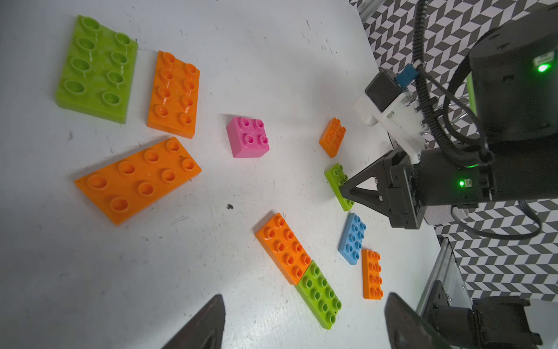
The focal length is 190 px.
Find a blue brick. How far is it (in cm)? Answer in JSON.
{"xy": [349, 249], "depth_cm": 25.9}
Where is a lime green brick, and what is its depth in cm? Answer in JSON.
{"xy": [97, 70], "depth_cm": 13.1}
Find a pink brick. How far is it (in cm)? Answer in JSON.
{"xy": [248, 141], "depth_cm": 18.7}
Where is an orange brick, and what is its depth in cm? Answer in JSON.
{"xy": [128, 184], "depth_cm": 12.7}
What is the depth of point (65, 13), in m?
0.135
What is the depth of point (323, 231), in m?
0.253
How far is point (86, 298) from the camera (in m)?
0.110
